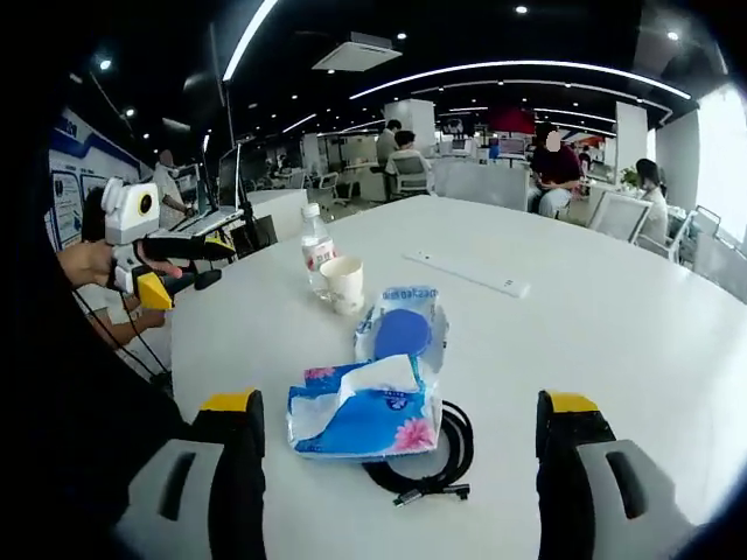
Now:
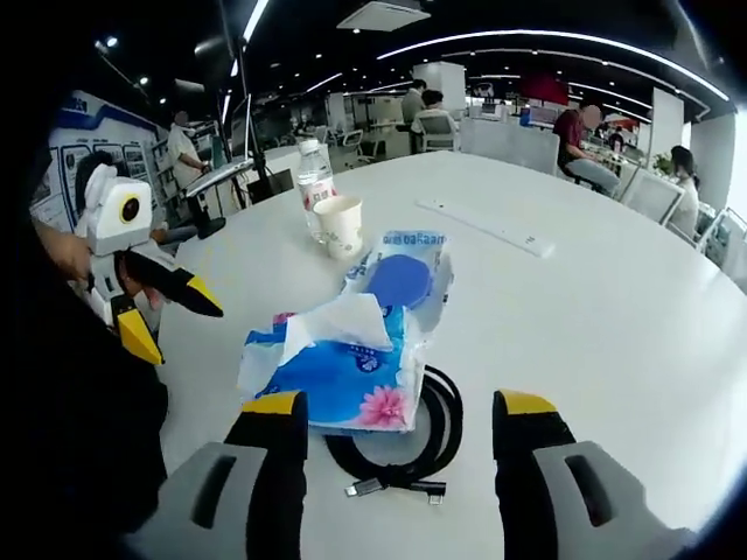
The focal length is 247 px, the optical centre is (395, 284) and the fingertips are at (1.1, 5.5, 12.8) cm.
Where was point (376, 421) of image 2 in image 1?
[408, 445]
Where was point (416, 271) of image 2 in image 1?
[415, 323]
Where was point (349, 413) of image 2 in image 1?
[386, 443]
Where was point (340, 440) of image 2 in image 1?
[377, 465]
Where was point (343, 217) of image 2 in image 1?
[349, 279]
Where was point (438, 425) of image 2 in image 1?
[455, 444]
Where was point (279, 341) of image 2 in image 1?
[320, 394]
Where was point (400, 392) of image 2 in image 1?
[425, 421]
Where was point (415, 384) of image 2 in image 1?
[433, 415]
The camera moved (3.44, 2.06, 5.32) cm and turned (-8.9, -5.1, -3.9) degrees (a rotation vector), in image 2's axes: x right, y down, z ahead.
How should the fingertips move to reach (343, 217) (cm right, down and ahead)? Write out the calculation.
Match in image 1: (349, 279)
Lens distortion: small
Without the rotation = (349, 279) rotated by (8.9, 5.1, 3.9) degrees = (373, 238)
Disparity in x = 373 - 343 = 30 px
Pixels from centre = 373 - 395 = -22 px
Depth = (focal length * move right - pixels from centre * move ahead) / disparity = (247 * 3.44 - (-22) * 5.32) / 30 = (849.68 - (-117.04)) / 30 = 966.72 / 30 = 32.2 cm
Right of the camera ≈ -7.1 cm
Down from the camera ≈ -9.1 cm
Offset = (right, down, depth) - fingertips = (-7.1, -9.1, 32.2) - (1.1, 5.5, 12.8) = (-8.2, -14.6, 19.4) cm
Would the fingertips close on that exact spot? no
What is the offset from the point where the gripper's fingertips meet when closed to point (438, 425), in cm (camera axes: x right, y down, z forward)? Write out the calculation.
Match in image 1: (455, 444)
Lens distortion: too large to triangulate
Depth ≈ 16.4 cm
Right of the camera ≈ 3.2 cm
Down from the camera ≈ 10.8 cm
Offset = (right, down, depth) - fingertips = (3.2, 10.8, 16.4) - (1.1, 5.5, 12.8) = (2.1, 5.3, 3.6) cm
Would the fingertips close on that exact spot? no
